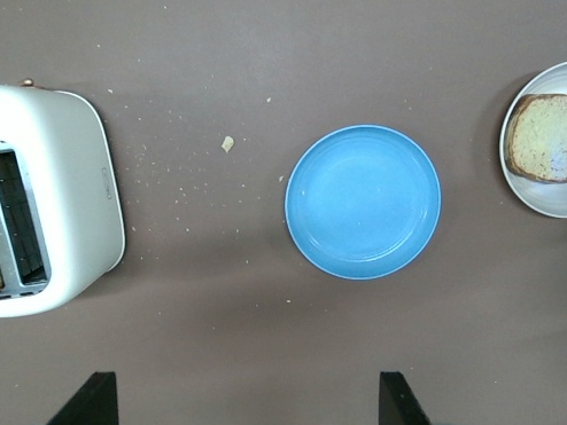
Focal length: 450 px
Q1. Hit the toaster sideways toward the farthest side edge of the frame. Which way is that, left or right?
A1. right

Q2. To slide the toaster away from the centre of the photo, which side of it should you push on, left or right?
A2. right

